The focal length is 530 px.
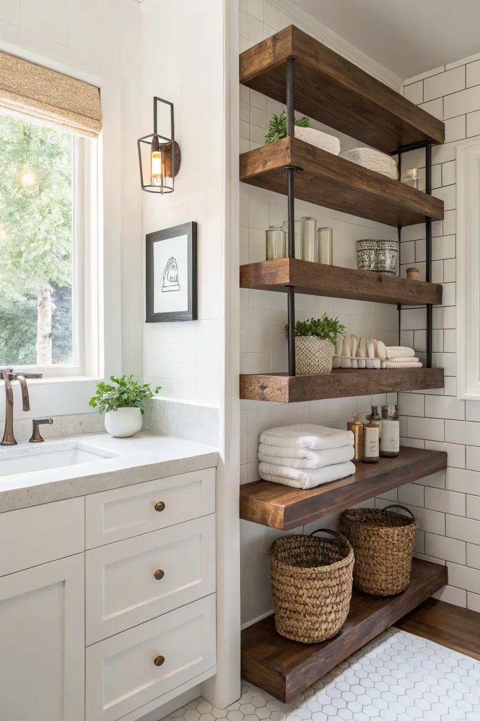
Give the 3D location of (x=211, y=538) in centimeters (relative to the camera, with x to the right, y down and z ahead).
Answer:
(-10, 59, 177)

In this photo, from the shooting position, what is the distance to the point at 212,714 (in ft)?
5.76

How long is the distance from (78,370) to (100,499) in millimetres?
768

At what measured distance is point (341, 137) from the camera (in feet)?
7.94

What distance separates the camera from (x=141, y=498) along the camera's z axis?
1.57 m

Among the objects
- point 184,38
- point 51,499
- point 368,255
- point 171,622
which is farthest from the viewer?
point 368,255

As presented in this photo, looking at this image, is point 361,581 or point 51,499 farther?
point 361,581

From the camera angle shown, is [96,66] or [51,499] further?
[96,66]

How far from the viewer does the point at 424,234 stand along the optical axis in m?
2.64

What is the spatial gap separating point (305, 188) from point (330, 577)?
55.7 inches

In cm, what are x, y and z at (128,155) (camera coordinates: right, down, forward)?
(-45, -83, 214)

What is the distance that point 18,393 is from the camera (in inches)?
73.1

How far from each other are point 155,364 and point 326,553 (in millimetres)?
1032

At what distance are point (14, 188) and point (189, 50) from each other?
2.67ft

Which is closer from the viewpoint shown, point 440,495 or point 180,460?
point 180,460

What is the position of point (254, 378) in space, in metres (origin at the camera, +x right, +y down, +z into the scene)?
(0.05, 0.06, 1.81)

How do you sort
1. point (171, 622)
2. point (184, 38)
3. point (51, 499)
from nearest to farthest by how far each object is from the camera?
point (51, 499), point (171, 622), point (184, 38)

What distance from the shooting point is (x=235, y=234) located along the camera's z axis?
1.83 metres

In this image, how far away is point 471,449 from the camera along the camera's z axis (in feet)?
8.08

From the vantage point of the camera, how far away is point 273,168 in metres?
1.75

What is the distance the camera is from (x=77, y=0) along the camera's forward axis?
1954mm

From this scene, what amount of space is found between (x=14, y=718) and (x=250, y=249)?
1.55 metres

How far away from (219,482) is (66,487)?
0.56 m
